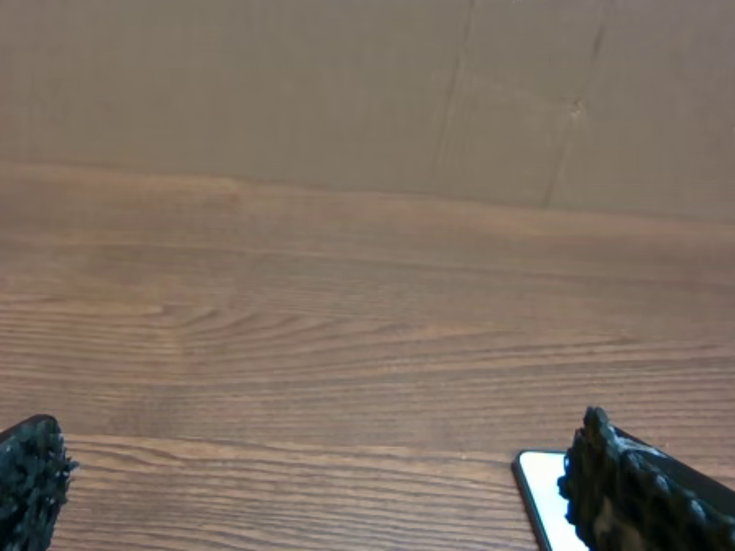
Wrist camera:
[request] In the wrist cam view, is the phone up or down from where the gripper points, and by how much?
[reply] Down 16.4 centimetres.
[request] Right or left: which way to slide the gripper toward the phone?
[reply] Right.
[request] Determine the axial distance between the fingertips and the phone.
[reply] 14.7 centimetres.
